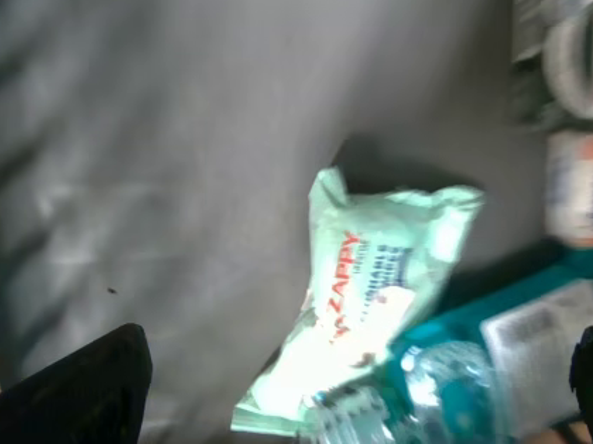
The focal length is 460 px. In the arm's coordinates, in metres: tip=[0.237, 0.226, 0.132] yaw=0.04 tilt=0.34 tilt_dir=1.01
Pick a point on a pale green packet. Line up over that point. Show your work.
Pale green packet: at (386, 237)
Going straight down, the gripper lands at: (311, 224)
Offset right in the image: about 0.030 m
Offset up in the image: about -0.003 m
Image right, in the arm's axes = (cos(yaw), sin(yaw)) = (cos(0.04), sin(0.04)) = (0.999, 0.040)
Image up, in the arm's axes = (-sin(yaw), cos(yaw)) = (-0.040, 0.999)
Move = offset right * image right + offset up * image up = 0.030 * (0.999, 0.040) + (-0.003) * (-0.040, 0.999) = (0.030, -0.002) m
Goal = tip + move = (0.237, 0.226) + (0.030, -0.002) = (0.267, 0.224) m
Distance to move = sqrt(0.030^2 + (-0.002)^2) = 0.030 m
Lined up before moving (within 0.02 m)? 0.030 >= 0.02, so no
